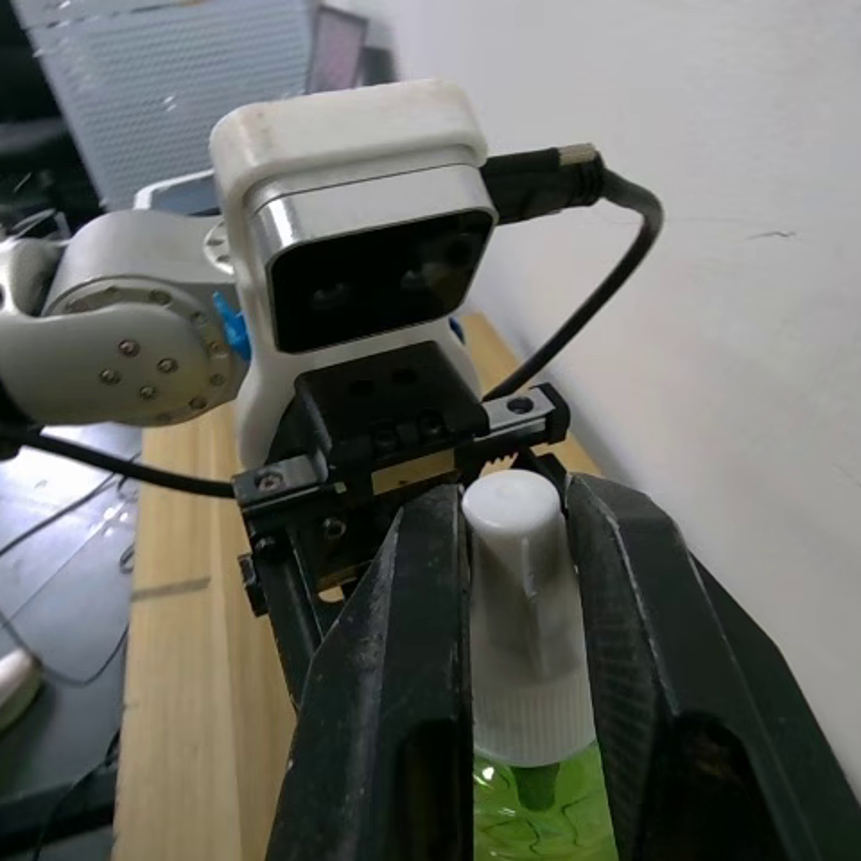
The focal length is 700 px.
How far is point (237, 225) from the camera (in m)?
0.121
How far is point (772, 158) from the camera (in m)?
0.260
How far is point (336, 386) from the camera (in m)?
0.162
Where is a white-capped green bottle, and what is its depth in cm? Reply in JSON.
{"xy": [539, 781], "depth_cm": 11.2}
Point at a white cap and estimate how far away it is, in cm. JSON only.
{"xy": [526, 635], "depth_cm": 10.0}
